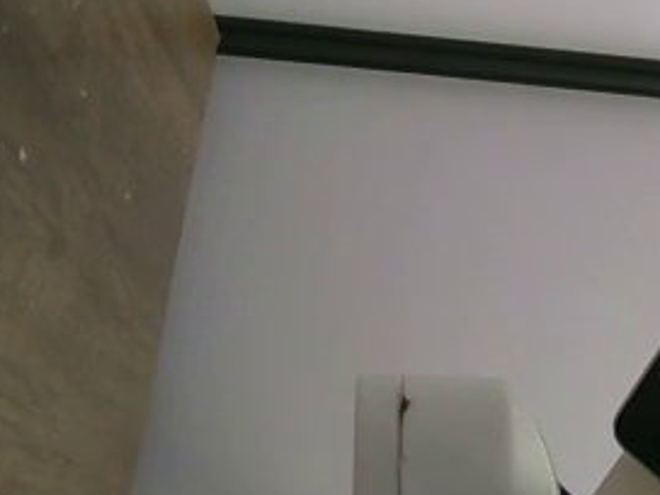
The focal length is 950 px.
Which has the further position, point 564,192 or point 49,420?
point 564,192

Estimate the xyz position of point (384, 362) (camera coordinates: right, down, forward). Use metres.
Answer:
(0.050, 0.101, 0.843)

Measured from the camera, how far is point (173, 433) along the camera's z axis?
0.830 metres

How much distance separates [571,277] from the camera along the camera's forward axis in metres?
0.861

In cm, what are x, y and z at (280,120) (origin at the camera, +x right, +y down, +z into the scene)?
(-4.6, -12.4, 93.3)

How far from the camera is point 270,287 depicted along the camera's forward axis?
87.2 cm

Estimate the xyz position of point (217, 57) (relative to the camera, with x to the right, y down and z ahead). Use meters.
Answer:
(-0.109, -0.189, 0.961)

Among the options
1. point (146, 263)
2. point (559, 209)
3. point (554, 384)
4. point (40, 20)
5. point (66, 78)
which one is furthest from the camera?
point (559, 209)

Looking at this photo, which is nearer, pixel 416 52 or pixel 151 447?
pixel 151 447

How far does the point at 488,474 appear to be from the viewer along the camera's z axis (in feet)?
0.253

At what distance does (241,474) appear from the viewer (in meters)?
0.816

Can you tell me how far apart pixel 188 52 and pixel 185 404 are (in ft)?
0.978

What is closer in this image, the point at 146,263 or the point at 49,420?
the point at 49,420

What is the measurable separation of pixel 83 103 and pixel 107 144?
0.178 feet

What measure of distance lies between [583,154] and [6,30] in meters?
0.578

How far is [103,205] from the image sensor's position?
25.75 inches

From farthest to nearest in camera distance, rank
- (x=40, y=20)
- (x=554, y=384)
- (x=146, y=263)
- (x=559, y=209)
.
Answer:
(x=559, y=209), (x=554, y=384), (x=146, y=263), (x=40, y=20)

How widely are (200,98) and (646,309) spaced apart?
0.446 meters

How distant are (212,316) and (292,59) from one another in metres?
0.270

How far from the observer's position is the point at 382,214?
89.3 cm

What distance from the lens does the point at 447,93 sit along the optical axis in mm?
935

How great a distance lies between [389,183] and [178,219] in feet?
0.655

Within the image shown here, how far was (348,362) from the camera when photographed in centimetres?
84.5
